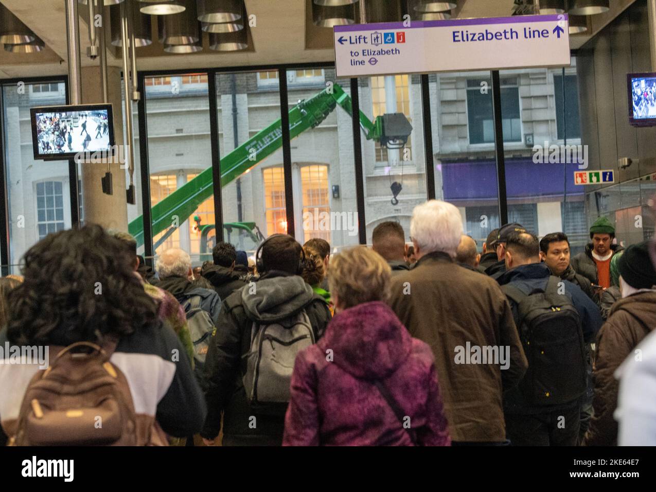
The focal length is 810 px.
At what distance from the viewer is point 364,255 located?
251 centimetres

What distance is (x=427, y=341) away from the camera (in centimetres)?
311

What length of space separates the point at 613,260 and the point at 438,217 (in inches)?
108

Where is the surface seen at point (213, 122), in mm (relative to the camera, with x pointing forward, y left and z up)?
(11364, 1608, 1735)

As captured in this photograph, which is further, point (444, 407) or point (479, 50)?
point (479, 50)

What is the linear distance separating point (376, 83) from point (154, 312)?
9.67 meters

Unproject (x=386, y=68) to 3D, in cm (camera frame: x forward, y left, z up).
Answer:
(662, -48, 146)

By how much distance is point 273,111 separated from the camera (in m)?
11.5

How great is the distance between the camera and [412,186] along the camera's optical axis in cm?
1137

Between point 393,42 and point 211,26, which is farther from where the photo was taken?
point 211,26

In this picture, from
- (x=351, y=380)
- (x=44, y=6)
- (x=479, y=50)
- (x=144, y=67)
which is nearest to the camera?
(x=351, y=380)

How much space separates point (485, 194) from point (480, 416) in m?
8.62

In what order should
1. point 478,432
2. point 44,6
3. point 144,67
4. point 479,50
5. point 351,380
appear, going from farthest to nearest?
1. point 144,67
2. point 44,6
3. point 479,50
4. point 478,432
5. point 351,380

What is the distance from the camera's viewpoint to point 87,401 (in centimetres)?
196

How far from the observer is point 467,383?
10.1 feet

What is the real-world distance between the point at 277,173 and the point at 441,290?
847 centimetres

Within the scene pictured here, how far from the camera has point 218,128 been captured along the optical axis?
11419 mm

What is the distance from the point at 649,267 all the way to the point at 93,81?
9277 mm

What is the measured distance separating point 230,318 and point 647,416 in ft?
8.18

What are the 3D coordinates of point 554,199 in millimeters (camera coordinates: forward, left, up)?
(11257, -3169, 643)

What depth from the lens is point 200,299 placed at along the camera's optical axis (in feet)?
15.5

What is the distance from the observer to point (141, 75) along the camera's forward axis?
11.4m

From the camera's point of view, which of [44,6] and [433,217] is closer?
[433,217]
